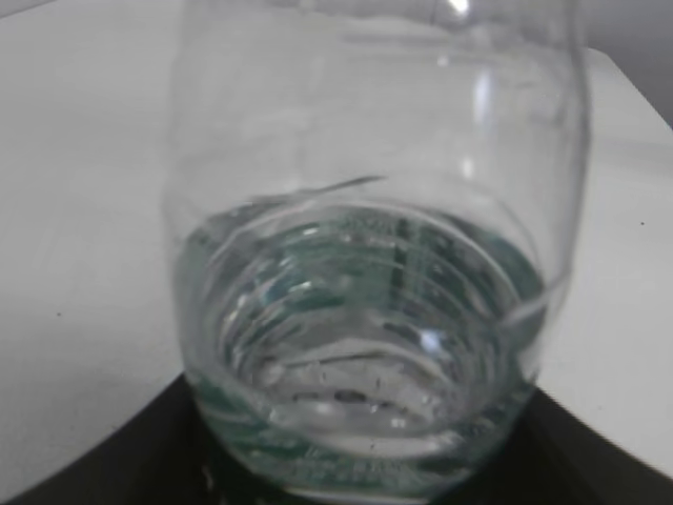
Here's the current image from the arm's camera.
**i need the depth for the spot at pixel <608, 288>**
23 cm

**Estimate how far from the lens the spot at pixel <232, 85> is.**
35 cm

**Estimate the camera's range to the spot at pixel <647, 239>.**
26 cm

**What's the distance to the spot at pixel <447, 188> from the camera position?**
28 cm

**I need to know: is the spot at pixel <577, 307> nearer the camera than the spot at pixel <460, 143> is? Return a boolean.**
true

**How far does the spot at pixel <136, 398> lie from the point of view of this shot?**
17 cm

